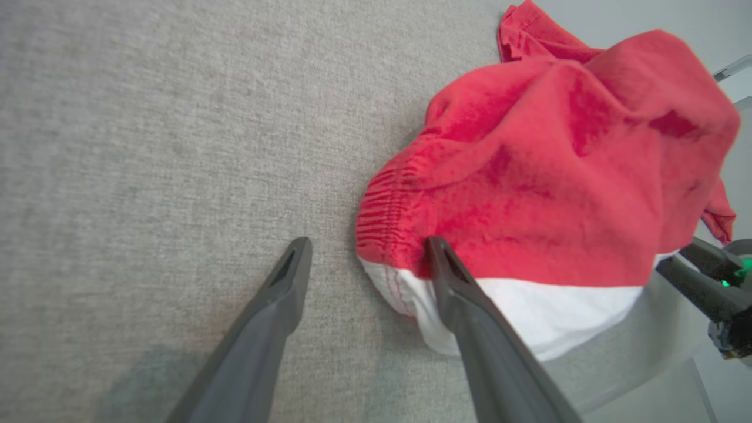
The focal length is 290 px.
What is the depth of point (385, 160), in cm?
12.7
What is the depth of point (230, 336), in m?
0.065
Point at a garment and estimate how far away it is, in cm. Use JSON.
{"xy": [558, 177], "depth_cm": 10.1}
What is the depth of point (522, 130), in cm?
10.0
